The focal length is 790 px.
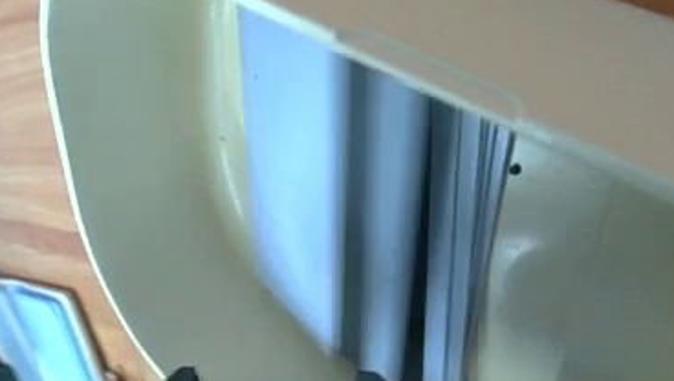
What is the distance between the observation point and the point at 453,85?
8.4 centimetres

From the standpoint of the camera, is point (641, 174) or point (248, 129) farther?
point (248, 129)

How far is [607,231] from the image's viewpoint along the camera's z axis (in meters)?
0.124

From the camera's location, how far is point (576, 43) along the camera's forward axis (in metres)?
0.097

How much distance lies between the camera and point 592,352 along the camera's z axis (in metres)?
0.133

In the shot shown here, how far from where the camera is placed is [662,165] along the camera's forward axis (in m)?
0.072

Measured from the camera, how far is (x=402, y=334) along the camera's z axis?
164 millimetres

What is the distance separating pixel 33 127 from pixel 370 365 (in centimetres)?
18.9

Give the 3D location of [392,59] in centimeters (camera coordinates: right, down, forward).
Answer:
(0.6, -1.4, 8.9)

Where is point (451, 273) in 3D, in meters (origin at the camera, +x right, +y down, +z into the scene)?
(0.022, 0.016, 0.151)

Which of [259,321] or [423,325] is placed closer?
[423,325]

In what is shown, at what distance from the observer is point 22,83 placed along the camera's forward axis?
0.955 feet

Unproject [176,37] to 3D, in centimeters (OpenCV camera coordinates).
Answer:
(-3.3, -3.1, 16.3)

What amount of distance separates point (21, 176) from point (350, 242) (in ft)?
0.734

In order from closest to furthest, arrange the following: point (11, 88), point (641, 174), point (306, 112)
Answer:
point (641, 174), point (306, 112), point (11, 88)

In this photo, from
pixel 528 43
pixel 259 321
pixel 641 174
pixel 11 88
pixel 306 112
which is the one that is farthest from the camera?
pixel 11 88

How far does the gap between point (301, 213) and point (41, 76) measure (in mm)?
150

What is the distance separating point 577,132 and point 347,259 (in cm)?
9.3

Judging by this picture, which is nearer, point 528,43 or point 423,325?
point 528,43

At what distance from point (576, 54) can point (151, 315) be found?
119mm

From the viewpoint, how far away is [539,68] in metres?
0.089

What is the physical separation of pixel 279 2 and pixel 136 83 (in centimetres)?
7.3

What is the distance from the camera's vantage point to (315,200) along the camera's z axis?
0.165 metres
